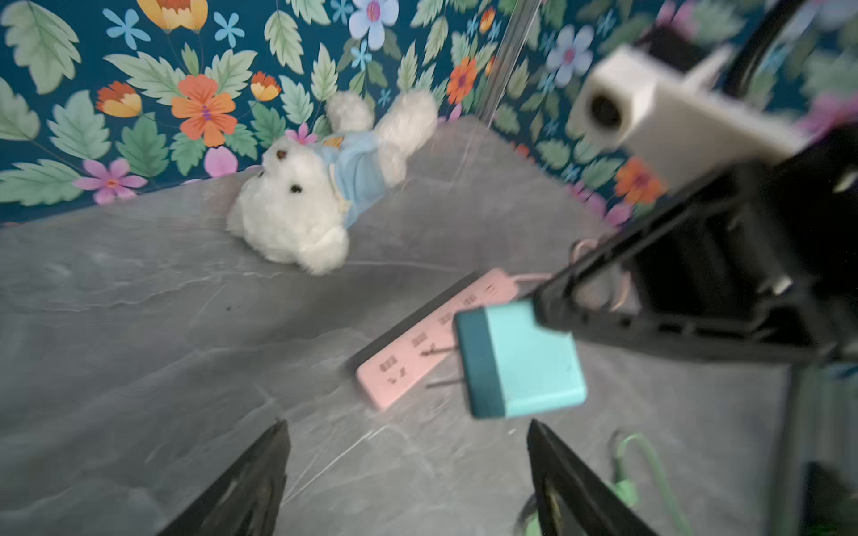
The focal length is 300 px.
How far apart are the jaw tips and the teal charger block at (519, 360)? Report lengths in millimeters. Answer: 51
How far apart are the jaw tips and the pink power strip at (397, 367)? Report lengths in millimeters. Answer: 210
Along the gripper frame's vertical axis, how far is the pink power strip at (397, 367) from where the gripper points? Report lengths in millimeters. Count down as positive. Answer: 130
